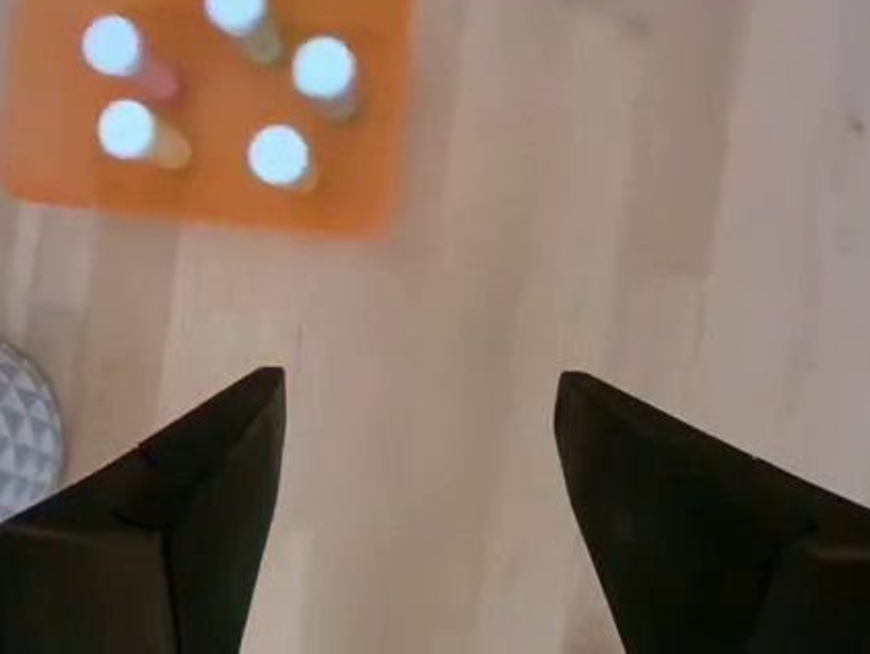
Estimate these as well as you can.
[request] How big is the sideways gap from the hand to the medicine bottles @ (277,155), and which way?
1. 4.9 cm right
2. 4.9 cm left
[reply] 2
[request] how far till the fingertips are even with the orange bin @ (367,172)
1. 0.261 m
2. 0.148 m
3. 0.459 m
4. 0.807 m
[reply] 1
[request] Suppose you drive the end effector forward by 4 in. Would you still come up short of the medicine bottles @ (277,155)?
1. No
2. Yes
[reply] 2
